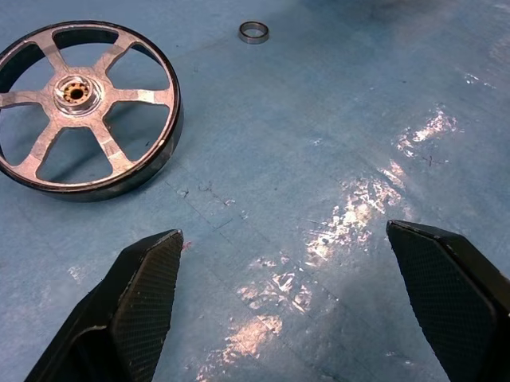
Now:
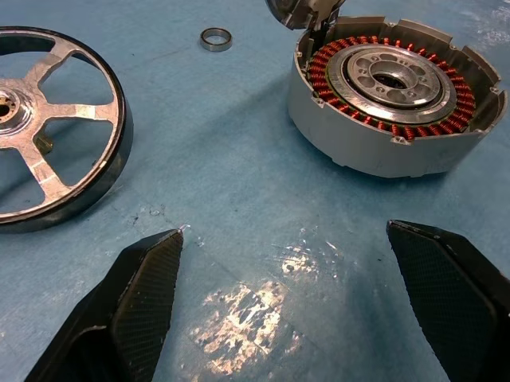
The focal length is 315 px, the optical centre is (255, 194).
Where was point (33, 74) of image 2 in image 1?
[101, 63]
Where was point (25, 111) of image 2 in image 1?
[96, 95]
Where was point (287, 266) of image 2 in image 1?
[322, 239]
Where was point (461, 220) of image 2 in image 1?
[486, 205]
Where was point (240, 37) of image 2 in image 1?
[275, 30]
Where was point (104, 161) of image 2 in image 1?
[162, 140]
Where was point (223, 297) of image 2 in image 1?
[266, 263]
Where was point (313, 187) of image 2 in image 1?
[346, 170]
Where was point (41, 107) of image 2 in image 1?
[108, 91]
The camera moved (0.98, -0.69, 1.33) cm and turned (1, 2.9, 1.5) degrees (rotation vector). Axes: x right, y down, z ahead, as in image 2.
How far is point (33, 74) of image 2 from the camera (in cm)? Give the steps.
Match in image 1: (101, 63)
Lens distortion: small
With the camera's turn undone = (101, 63) rotated by (-1, -2.9, -1.5) degrees = (78, 70)
Shift in x = 78 - 33 = 45 px
Pixels from centre = 78 - 255 = -177 px
Depth = (focal length × move right - pixels from centre × move ahead) / shift = (315 × 0.98 - (-177) × 1.33) / 45 = (308.7 - (-235.41)) / 45 = 544.11 / 45 = 12.1 cm
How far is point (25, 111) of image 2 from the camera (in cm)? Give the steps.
Match in image 1: (96, 95)
Lens distortion: small
With the camera's turn undone = (96, 95) rotated by (-1, -2.9, -1.5) degrees = (74, 103)
Shift in x = 74 - 25 = 49 px
Pixels from centre = 74 - 255 = -181 px
Depth = (focal length × move right - pixels from centre × move ahead) / shift = (315 × 0.98 - (-181) × 1.33) / 49 = (308.7 - (-240.73)) / 49 = 549.43 / 49 = 11.2 cm
